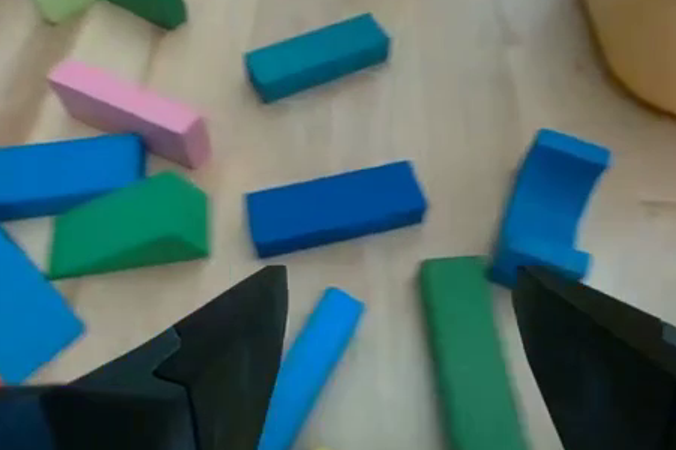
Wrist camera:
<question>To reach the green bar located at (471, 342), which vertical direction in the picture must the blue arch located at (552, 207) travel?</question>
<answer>Down.</answer>
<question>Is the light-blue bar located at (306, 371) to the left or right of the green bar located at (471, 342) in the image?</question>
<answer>Left.</answer>
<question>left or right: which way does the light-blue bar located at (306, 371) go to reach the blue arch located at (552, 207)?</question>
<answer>Right.</answer>
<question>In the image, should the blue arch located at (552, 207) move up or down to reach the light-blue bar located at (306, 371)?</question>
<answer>Down.</answer>
